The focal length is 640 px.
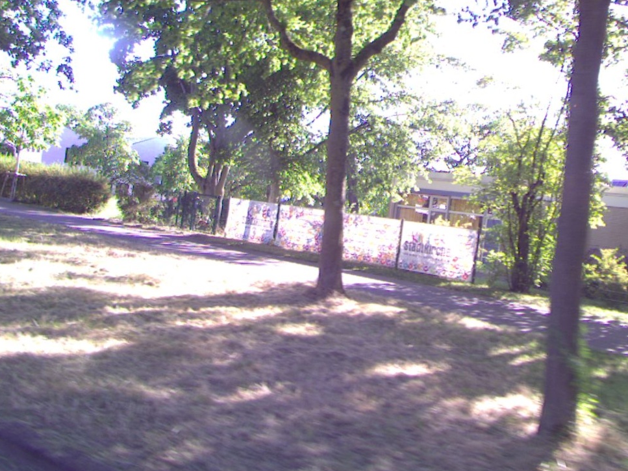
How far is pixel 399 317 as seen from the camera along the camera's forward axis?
9606mm

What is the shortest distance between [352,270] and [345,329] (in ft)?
30.0

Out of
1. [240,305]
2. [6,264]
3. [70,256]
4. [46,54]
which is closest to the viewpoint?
[240,305]

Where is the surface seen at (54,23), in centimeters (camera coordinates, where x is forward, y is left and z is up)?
(1810, 688, 551)

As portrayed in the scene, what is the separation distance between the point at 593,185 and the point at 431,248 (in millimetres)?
13741

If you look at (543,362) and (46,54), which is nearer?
(543,362)

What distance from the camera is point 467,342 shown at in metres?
8.43

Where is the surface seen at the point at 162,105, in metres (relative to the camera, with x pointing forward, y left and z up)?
(30.73, 6.92, 5.81)

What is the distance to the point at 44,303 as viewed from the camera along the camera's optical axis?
305 inches

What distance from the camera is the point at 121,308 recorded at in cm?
809

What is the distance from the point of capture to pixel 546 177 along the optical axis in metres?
17.1

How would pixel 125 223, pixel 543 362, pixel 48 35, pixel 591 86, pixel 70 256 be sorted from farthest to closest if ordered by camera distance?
pixel 125 223
pixel 48 35
pixel 70 256
pixel 543 362
pixel 591 86

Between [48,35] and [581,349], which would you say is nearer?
[581,349]

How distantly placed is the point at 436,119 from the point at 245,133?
7566mm

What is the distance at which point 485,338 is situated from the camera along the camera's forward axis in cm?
896

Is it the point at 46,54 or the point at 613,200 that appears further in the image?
the point at 613,200

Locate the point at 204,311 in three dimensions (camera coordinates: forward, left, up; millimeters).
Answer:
(8641, 1400, -954)

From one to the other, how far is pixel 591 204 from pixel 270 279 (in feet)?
27.3

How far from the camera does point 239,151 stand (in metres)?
25.2

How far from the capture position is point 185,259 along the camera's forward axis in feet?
48.2

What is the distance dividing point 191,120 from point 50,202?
8.30m

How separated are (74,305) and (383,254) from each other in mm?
12328

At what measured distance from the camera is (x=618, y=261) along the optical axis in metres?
18.8
